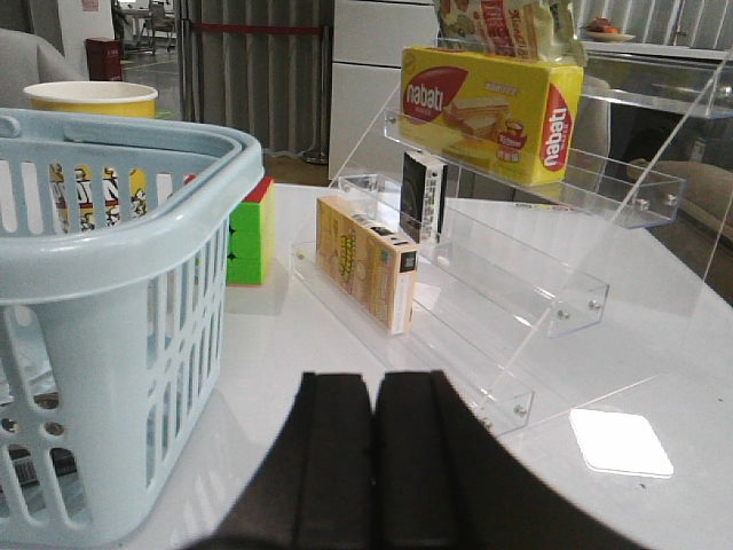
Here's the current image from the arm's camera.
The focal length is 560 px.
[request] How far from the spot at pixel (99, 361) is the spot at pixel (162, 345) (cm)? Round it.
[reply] That's roughly 5 cm.
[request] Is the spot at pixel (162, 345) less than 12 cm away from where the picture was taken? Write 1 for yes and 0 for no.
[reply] 0
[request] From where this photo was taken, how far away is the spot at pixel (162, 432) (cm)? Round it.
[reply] The depth is 30 cm.
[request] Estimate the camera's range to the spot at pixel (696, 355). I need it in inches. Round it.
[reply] Looks like 20 in.
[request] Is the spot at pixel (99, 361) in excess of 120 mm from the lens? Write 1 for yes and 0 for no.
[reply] 1
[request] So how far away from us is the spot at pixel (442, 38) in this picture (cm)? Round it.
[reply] 58 cm from the camera.
